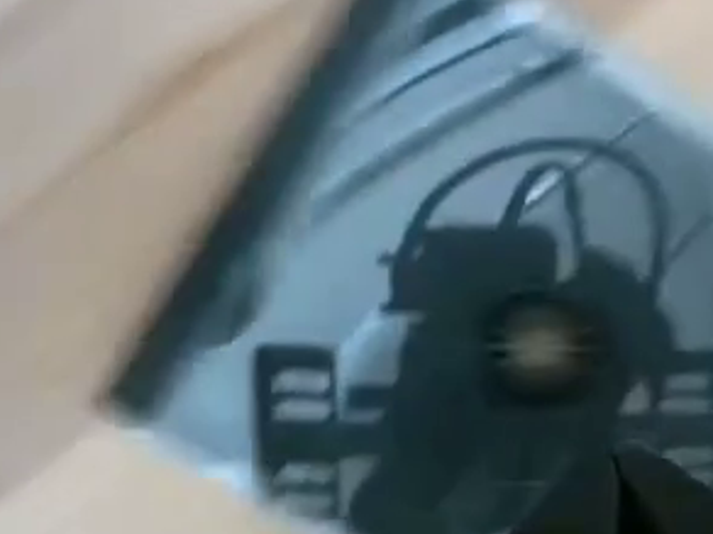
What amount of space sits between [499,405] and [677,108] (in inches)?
3.25

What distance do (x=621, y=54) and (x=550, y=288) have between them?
58 mm

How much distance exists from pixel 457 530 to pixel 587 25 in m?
0.123

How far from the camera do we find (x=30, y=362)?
0.646 feet

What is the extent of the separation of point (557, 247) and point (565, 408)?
3.8 cm

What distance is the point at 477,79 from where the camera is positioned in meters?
0.187

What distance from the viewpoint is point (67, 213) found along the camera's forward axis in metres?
0.198

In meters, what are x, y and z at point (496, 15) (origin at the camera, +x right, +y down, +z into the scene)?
(0.033, -0.059, 0.187)

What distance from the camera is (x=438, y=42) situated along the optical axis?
0.189 meters

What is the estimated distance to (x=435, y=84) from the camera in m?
0.188

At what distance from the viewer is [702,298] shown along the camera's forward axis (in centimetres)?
17.7

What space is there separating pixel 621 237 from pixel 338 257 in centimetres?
6.7

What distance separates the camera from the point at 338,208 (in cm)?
19.0

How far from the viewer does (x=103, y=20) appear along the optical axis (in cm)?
19.9

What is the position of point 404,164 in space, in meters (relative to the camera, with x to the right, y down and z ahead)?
(0.012, -0.024, 0.189)

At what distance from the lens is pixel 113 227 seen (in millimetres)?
196

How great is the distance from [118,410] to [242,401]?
28 mm

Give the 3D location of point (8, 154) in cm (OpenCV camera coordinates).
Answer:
(-7.7, -2.5, 20.0)
